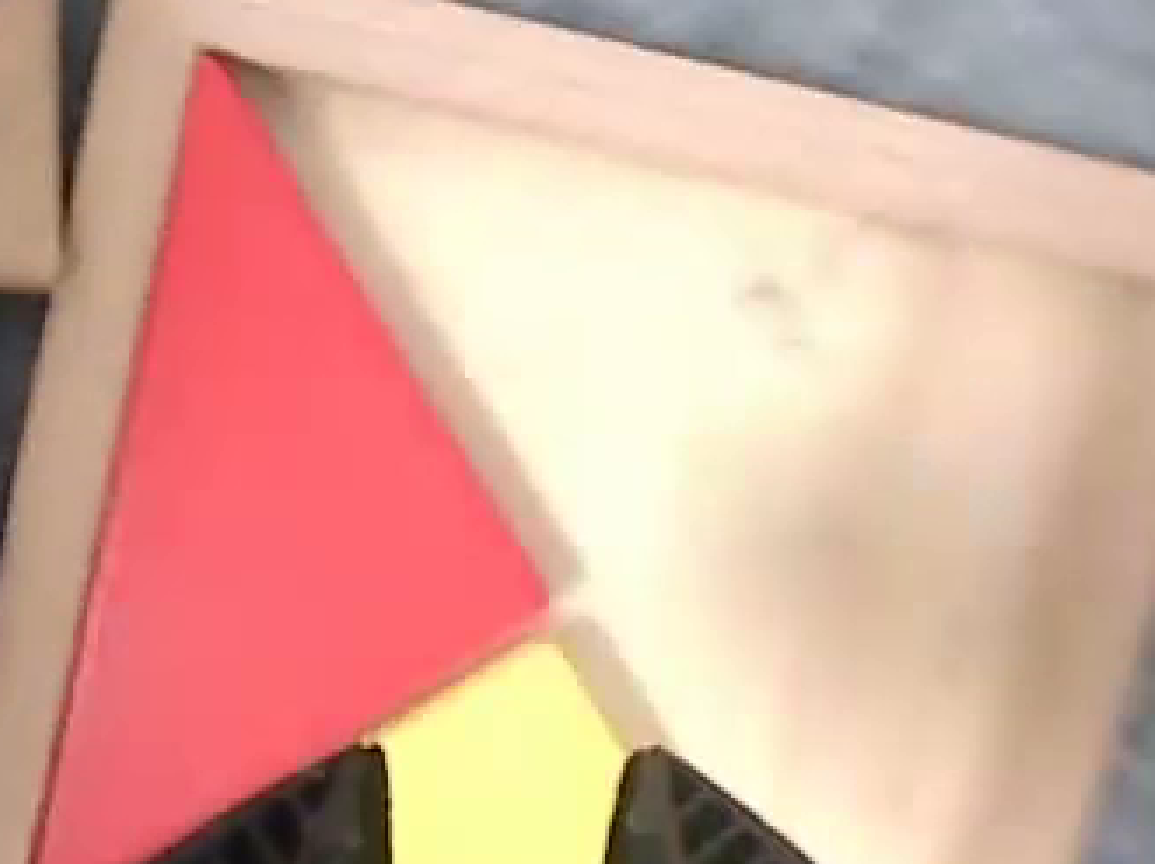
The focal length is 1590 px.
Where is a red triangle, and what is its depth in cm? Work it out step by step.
Position in the image: (306, 564)
Endpoints: (113, 487), (538, 571)
Size in the image = sqrt((538 - 113)**2 + (571 - 487)**2) = 433 px
Actual size ~ 5.0 cm
Distance = focal length * actual size / size in the image = 1590 * 5.0 / 433 = 18.4 cm
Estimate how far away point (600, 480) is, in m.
0.19
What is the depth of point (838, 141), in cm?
17.8
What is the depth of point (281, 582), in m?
0.19
